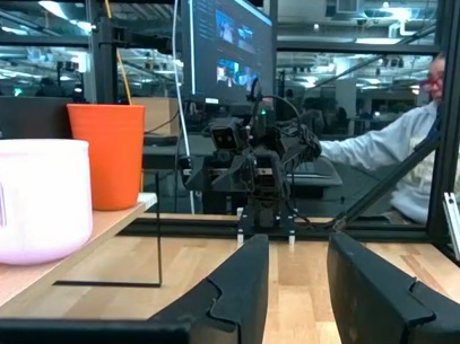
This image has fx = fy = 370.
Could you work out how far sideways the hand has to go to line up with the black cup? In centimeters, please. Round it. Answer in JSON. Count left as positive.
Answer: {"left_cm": 27}
